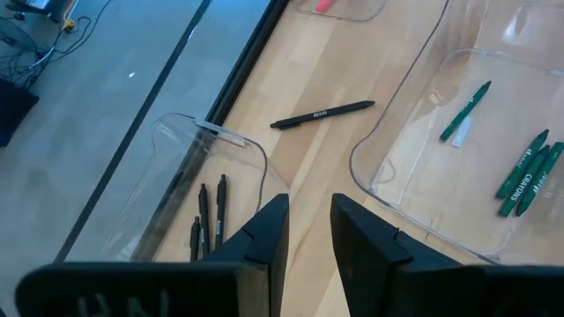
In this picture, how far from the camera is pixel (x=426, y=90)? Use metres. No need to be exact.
0.36 m
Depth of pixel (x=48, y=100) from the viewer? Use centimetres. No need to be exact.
211 cm
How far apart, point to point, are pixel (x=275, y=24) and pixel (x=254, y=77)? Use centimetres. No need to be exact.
10 cm
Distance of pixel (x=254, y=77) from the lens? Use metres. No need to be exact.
0.46 m
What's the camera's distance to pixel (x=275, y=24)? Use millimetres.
479 mm
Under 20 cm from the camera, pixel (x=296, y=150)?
nope
